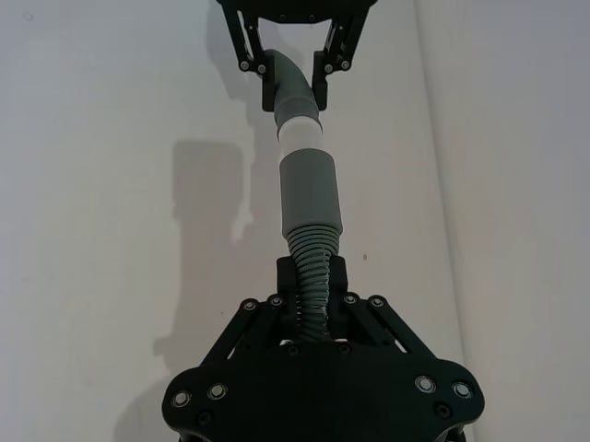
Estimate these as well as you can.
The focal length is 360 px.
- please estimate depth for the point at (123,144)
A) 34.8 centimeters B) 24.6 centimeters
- B
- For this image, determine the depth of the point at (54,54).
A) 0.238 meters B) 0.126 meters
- A
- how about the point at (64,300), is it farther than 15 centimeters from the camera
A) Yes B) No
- A
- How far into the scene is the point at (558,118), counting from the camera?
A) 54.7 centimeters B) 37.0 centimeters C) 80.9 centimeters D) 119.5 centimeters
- B
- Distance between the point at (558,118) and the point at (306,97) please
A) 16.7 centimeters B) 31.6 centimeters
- B
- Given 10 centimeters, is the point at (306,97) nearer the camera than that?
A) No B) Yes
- A
